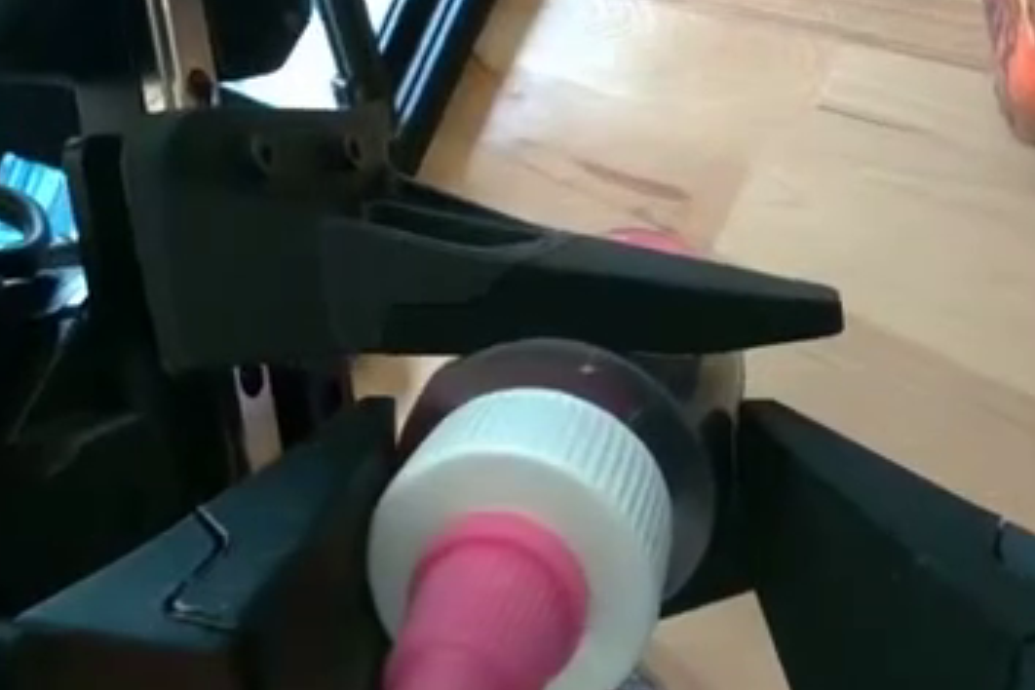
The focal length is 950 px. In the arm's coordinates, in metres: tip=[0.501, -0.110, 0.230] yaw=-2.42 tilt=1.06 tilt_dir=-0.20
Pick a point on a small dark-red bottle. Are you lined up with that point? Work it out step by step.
Small dark-red bottle: pixel (524, 507)
Where the gripper would land if it went straight down: (563, 440)
Offset right in the picture: about 0.017 m (measured parallel to the ground, though from here the point appears left of the landing spot)
Offset up in the picture: about -0.012 m
Picture right, in the arm's axes = (cos(yaw), sin(yaw)) = (cos(-2.42), sin(-2.42)) = (-0.751, -0.661)
Picture up, in the arm's axes = (-sin(yaw), cos(yaw)) = (0.661, -0.751)
Move = offset right * picture right + offset up * picture up = 0.017 * (-0.751, -0.661) + (-0.012) * (0.661, -0.751) = (-0.021, -0.002) m
New position = tip + move = (0.501, -0.110) + (-0.021, -0.002) = (0.480, -0.112) m
Distance to move = sqrt((-0.021)^2 + (-0.002)^2) = 0.021 m
Lined up (within 0.02 m)? 0.021 >= 0.02, so no
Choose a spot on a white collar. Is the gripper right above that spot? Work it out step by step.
White collar: pixel (592, 489)
Where the gripper would land if it went straight down: (563, 440)
Offset right in the picture: about 0.022 m
Offset up in the picture: about -0.011 m
Picture right, in the arm's axes = (cos(yaw), sin(yaw)) = (cos(-2.42), sin(-2.42)) = (-0.751, -0.661)
Picture up, in the arm's axes = (-sin(yaw), cos(yaw)) = (0.661, -0.751)
Move = offset right * picture right + offset up * picture up = 0.022 * (-0.751, -0.661) + (-0.011) * (0.661, -0.751) = (-0.024, -0.006) m
New position = tip + move = (0.501, -0.110) + (-0.024, -0.006) = (0.477, -0.116) m
Distance to move = sqrt((-0.024)^2 + (-0.006)^2) = 0.025 m
Lined up (within 0.02 m)? 0.025 >= 0.02, so no
